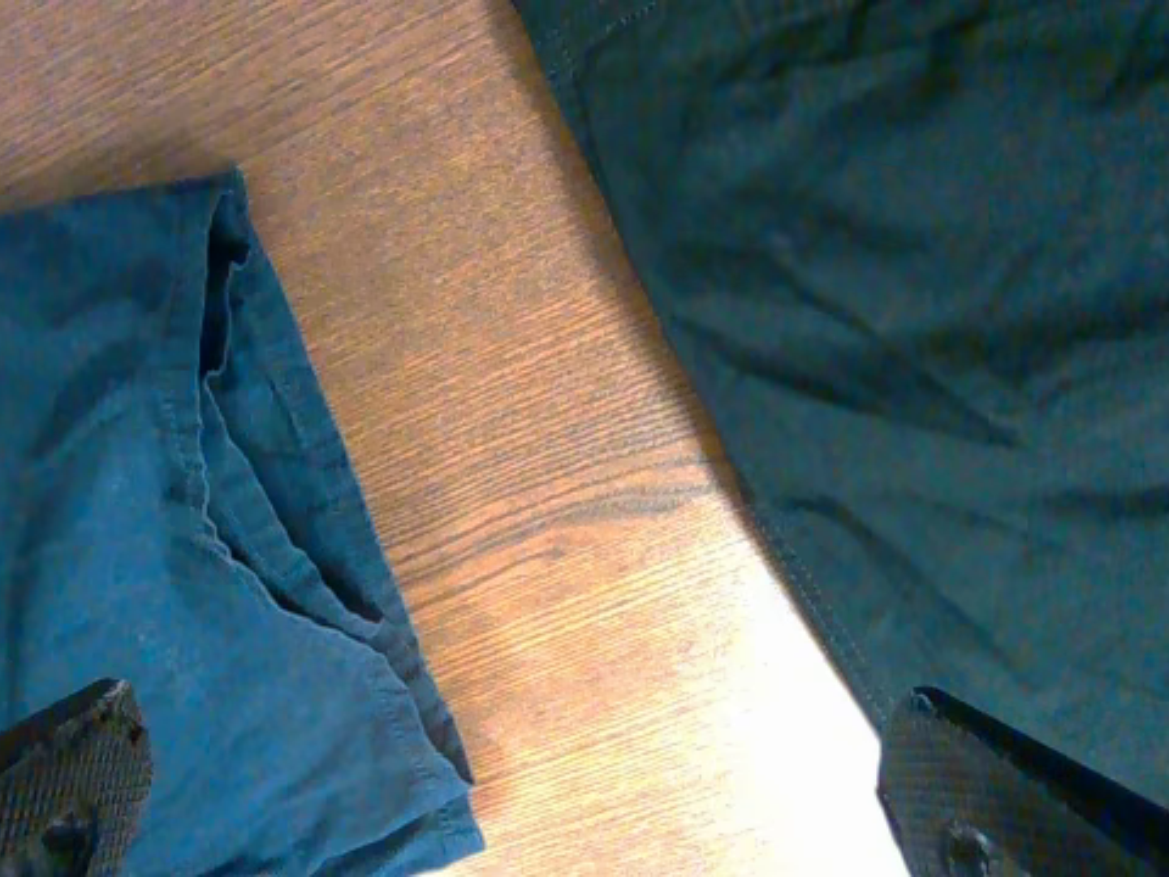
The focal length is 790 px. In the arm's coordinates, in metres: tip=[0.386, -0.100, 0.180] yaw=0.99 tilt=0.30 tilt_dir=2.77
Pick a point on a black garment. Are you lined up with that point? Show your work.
Black garment: at (951, 193)
Where the gripper would land: (550, 460)
Offset right in the image: about 0.125 m
Offset up in the image: about 0.089 m
Image right, in the arm's axes = (cos(yaw), sin(yaw)) = (cos(0.99), sin(0.99)) = (0.549, 0.836)
Image up, in the arm's axes = (-sin(yaw), cos(yaw)) = (-0.836, 0.549)
Move = offset right * image right + offset up * image up = 0.125 * (0.549, 0.836) + 0.089 * (-0.836, 0.549) = (-0.006, 0.153) m
Target = tip + move = (0.386, -0.100) + (-0.006, 0.153) = (0.380, 0.053) m
Distance to move = sqrt((-0.006)^2 + 0.153^2) = 0.153 m
Lined up (within 0.02 m)? 0.153 >= 0.02, so no
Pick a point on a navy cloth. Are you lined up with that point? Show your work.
Navy cloth: at (52, 503)
Where the gripper would land: (550, 460)
Offset right in the image: about -0.178 m
Offset up in the image: about -0.016 m
Image right, in the arm's axes = (cos(yaw), sin(yaw)) = (cos(0.99), sin(0.99)) = (0.549, 0.836)
Image up, in the arm's axes = (-sin(yaw), cos(yaw)) = (-0.836, 0.549)
Move = offset right * image right + offset up * image up = -0.178 * (0.549, 0.836) + (-0.016) * (-0.836, 0.549) = (-0.084, -0.158) m
Target = tip + move = (0.386, -0.100) + (-0.084, -0.158) = (0.302, -0.258) m
Distance to move = sqrt((-0.084)^2 + (-0.158)^2) = 0.179 m
Lined up (within 0.02 m)? 0.179 >= 0.02, so no
